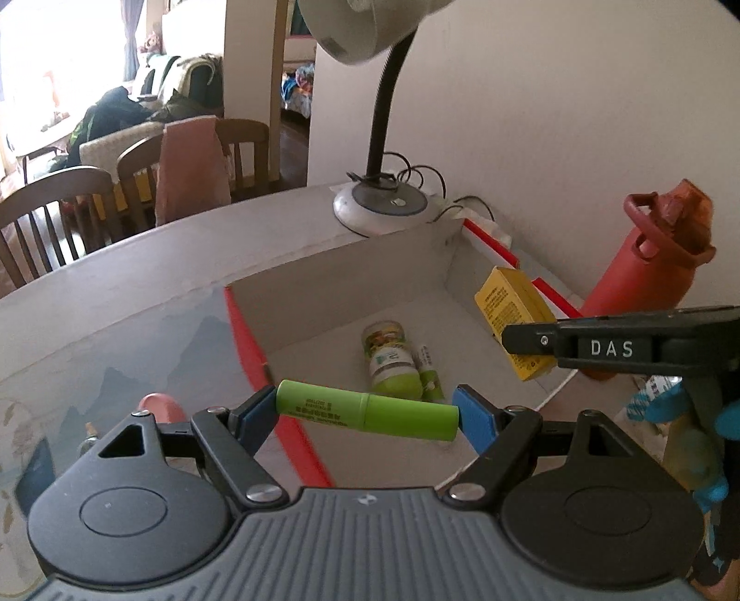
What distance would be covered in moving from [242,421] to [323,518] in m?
0.060

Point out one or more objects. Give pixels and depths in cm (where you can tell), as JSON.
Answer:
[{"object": "slim green plastic tube", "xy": [367, 411], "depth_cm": 12.4}, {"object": "red-edged white cardboard box", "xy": [296, 427]}]

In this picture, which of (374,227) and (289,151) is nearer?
(374,227)

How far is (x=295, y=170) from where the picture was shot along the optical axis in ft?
5.559

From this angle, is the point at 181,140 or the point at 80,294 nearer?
the point at 80,294

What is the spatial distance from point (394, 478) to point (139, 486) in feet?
0.857

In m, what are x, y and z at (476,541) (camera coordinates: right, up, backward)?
(0.018, -0.038, -0.045)

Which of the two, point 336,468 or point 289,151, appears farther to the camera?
point 289,151

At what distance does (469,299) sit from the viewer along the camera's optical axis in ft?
1.351

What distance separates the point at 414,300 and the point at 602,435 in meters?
0.349

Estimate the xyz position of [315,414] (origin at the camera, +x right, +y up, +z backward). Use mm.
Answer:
(-19, -39, -126)

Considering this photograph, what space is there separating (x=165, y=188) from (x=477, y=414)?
853 mm

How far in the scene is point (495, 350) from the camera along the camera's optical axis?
1.275 feet

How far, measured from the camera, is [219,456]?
72 millimetres

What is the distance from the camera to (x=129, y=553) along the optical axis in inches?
1.39

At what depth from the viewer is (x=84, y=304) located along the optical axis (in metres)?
0.351

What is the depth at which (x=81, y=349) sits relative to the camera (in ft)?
1.004

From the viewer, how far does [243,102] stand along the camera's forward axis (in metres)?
1.265
